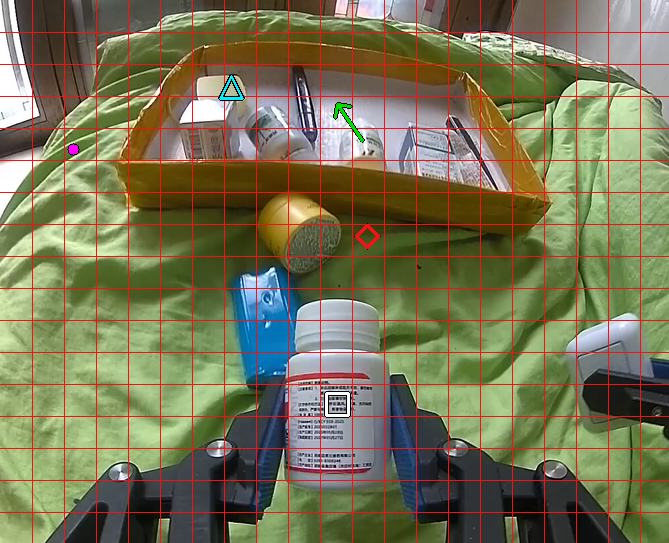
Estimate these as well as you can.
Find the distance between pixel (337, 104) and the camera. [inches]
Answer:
That's 12.3 in.
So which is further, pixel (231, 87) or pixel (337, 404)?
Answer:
Pixel (231, 87), by depth.
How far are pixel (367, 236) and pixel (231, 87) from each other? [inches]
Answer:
My estimate is 8.0 in.
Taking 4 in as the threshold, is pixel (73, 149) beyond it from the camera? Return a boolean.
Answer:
True
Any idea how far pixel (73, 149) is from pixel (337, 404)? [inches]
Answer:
It comes to 11.9 in.
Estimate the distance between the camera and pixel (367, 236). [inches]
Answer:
Depth: 8.4 in.
